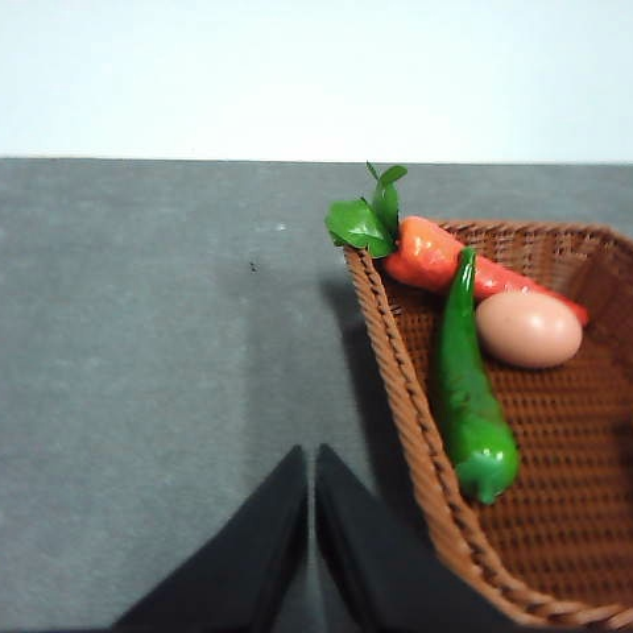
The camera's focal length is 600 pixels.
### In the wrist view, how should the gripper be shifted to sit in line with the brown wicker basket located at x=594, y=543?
right by 0.117 m, down by 0.106 m

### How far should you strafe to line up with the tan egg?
right by 0.120 m

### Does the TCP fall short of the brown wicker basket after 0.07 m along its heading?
yes

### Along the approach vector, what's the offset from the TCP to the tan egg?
about 0.206 m

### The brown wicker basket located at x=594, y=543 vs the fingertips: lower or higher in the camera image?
lower

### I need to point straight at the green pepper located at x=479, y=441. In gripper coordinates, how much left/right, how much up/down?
right by 0.069 m, down by 0.066 m

